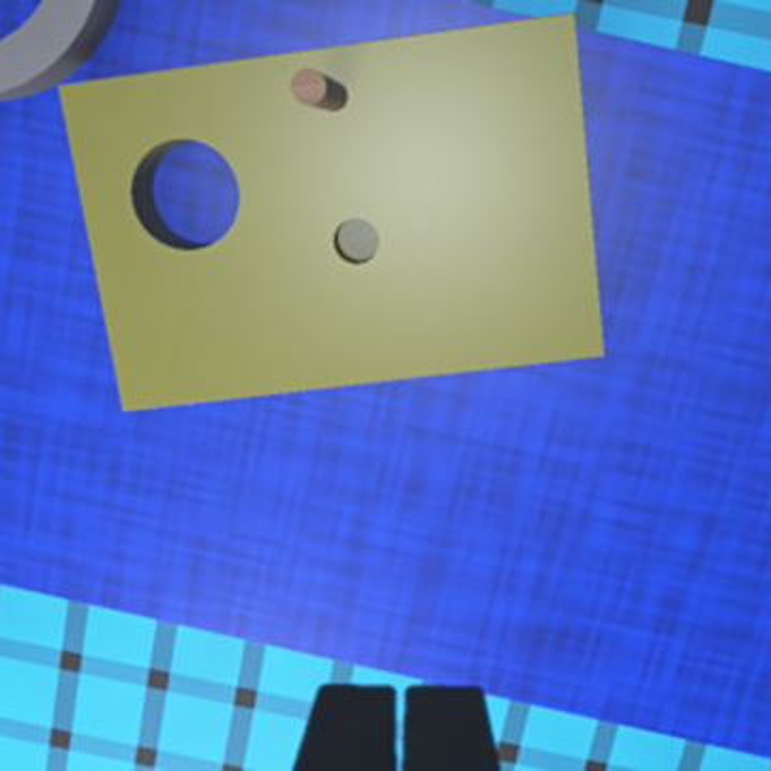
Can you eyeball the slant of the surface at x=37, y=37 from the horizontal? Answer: 0°
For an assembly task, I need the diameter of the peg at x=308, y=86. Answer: 1.0 cm
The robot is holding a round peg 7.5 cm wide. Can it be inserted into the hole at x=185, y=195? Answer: No
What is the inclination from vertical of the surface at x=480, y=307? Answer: 90°
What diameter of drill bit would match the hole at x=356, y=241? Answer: 1.6 cm
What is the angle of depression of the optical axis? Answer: 76°
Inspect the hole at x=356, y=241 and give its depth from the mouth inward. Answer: 1.4 cm
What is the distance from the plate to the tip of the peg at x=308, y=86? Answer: 5.7 cm
